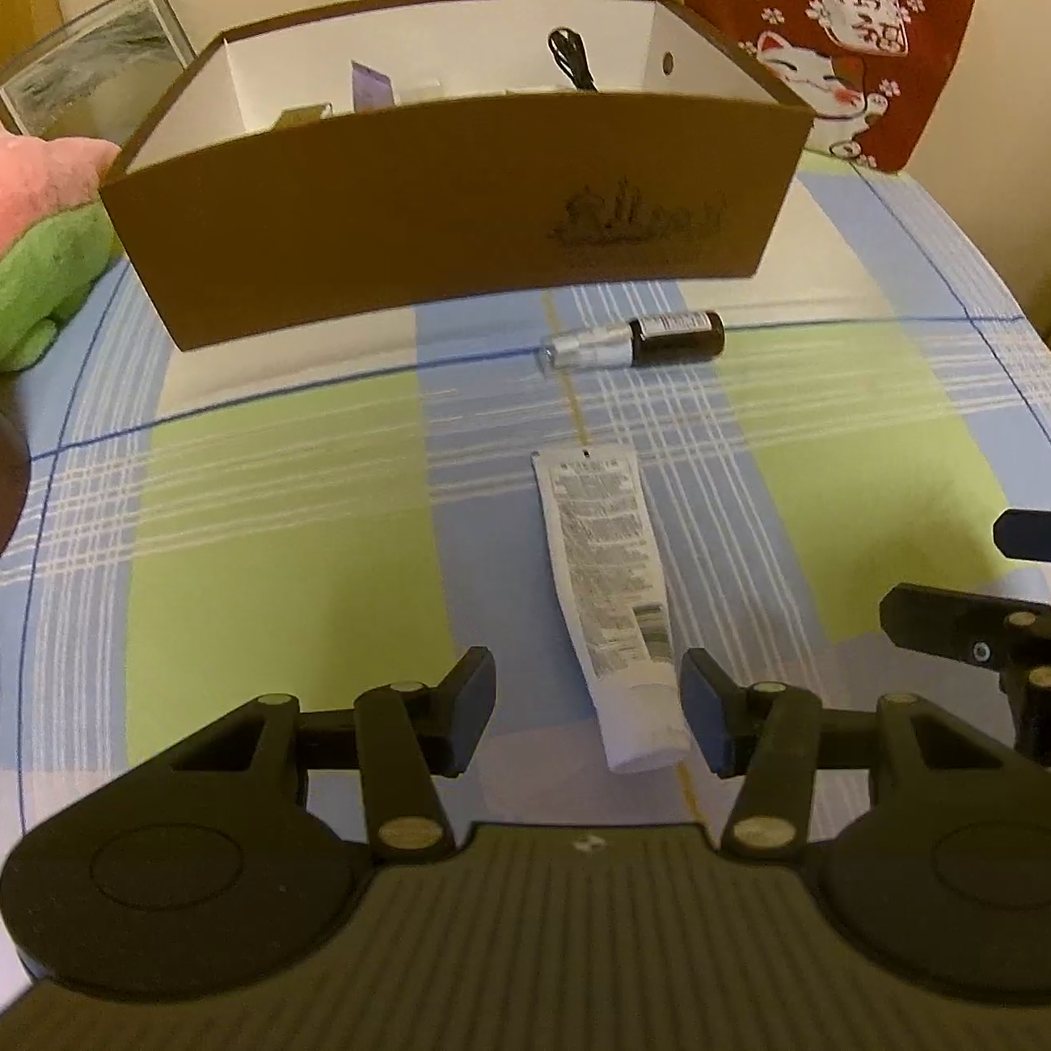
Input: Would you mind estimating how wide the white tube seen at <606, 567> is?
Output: About 0.038 m
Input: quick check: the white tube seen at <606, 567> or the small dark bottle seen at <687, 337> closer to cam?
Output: The white tube
